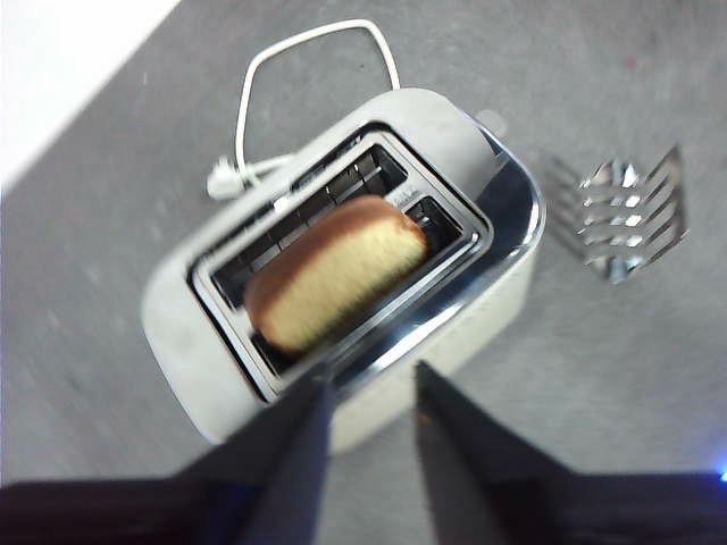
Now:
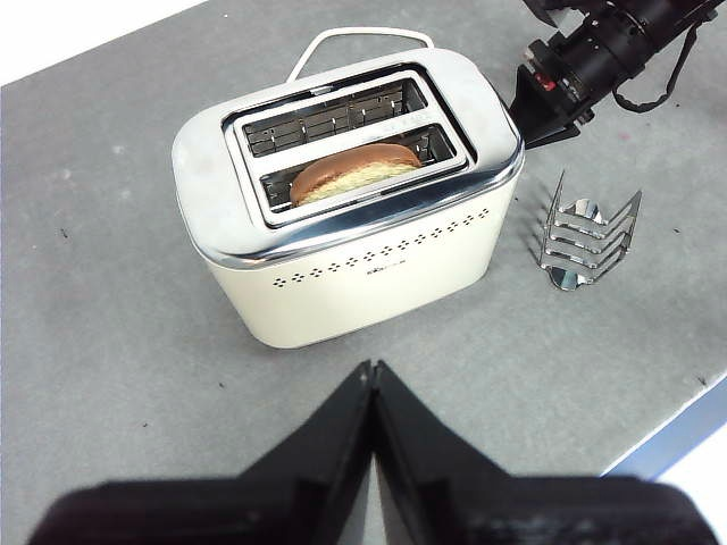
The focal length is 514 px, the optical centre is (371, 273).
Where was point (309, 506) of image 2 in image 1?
on the gripper
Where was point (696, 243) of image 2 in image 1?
out of view
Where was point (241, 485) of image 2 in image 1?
on the gripper
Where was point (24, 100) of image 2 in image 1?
out of view
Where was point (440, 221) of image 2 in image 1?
[469, 313]
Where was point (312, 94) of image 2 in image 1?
[274, 206]
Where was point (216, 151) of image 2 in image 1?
[192, 318]
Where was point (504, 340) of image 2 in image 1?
[571, 363]
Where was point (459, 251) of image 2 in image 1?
[496, 311]
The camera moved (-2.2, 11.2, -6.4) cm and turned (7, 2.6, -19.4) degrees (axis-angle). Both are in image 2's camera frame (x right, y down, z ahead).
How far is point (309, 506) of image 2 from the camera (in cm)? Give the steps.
Match in image 1: it moves with the camera, so can't triangulate
Depth by eye ≈ 6.3 cm
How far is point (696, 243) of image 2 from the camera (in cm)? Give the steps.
Match in image 1: out of view, so can't triangulate
Depth by eye ≈ 53.2 cm
